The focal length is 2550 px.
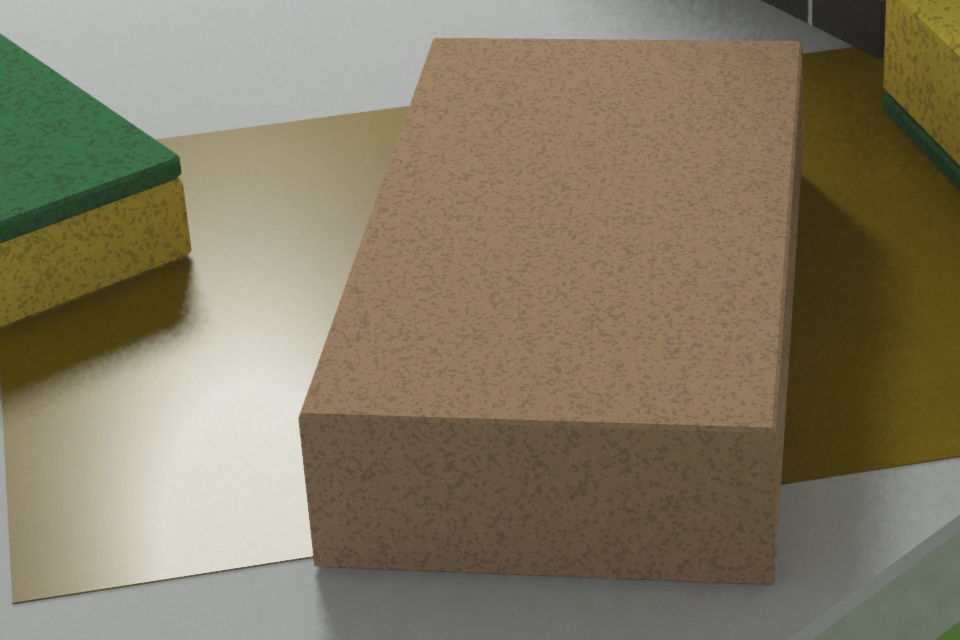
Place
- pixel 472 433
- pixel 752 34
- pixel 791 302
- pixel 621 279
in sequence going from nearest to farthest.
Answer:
pixel 472 433, pixel 621 279, pixel 791 302, pixel 752 34

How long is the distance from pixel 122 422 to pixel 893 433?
0.18 meters

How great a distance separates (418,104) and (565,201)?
6.6 centimetres

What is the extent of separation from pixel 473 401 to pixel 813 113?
226 mm

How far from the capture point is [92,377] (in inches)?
24.41

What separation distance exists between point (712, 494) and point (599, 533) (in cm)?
2.6

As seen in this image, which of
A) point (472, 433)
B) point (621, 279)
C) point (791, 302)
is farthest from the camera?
point (791, 302)

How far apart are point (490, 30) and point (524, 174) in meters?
0.17

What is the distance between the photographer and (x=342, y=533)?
0.54 m

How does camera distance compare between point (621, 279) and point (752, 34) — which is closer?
point (621, 279)

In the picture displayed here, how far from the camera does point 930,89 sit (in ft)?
2.23

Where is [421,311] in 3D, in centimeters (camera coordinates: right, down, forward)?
(-1.3, -0.2, 56.1)

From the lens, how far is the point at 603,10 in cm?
78.8

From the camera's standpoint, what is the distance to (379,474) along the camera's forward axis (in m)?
0.53

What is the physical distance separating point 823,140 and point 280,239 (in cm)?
15.3

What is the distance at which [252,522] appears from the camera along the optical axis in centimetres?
56.5

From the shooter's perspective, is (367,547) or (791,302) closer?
(367,547)

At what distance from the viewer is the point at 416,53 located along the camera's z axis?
2.522ft

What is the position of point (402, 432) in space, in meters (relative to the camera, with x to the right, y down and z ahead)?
(-0.016, 0.023, 0.527)

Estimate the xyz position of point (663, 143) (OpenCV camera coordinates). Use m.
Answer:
(0.045, -0.043, 0.623)

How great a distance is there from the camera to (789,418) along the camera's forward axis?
0.59m

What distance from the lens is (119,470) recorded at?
0.58 meters

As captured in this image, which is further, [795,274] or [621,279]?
[795,274]
